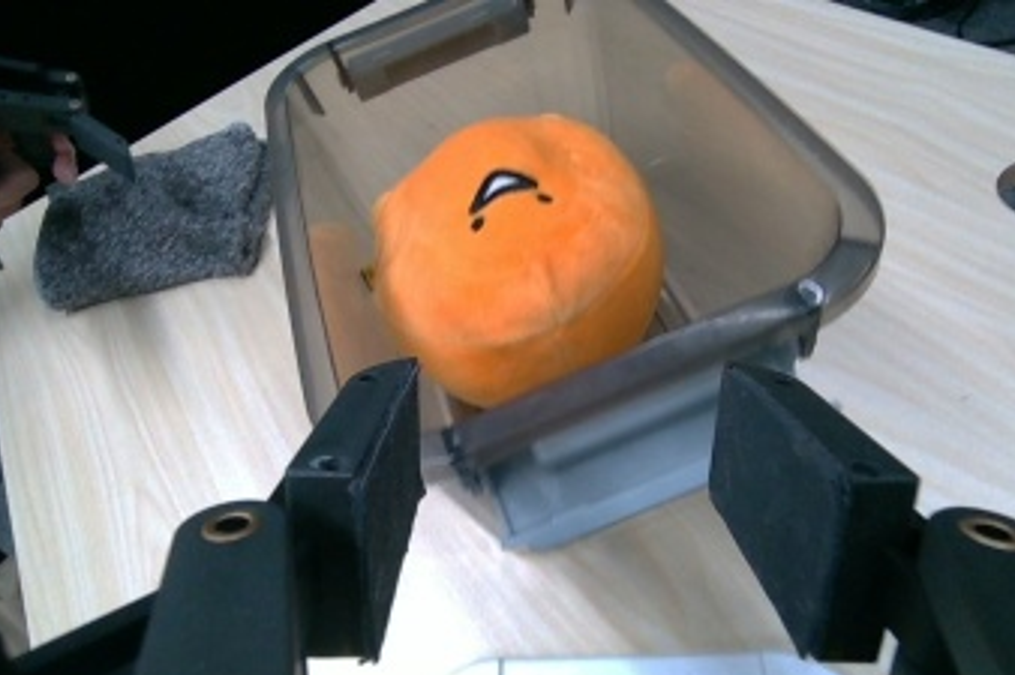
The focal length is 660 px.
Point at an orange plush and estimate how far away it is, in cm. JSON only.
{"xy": [521, 247], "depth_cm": 22.3}
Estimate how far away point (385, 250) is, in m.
0.268
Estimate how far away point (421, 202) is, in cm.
26.0
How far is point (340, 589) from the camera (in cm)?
7.3
